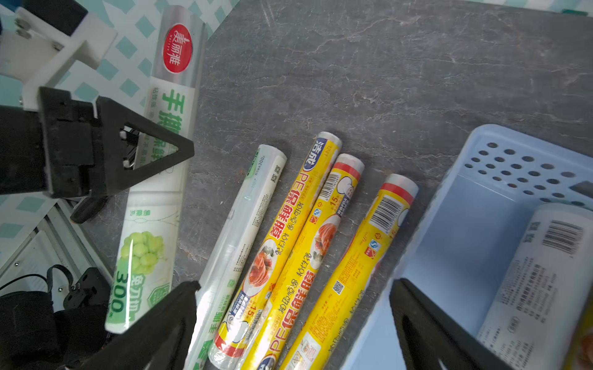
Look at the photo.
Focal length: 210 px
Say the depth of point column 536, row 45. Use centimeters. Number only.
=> 31.1
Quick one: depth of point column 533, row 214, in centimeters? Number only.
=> 23.6
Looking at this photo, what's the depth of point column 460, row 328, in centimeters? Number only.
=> 6.5
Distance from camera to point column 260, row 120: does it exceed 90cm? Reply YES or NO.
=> NO
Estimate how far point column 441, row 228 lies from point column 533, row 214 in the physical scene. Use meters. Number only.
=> 0.093
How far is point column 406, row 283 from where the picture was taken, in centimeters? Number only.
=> 8.8
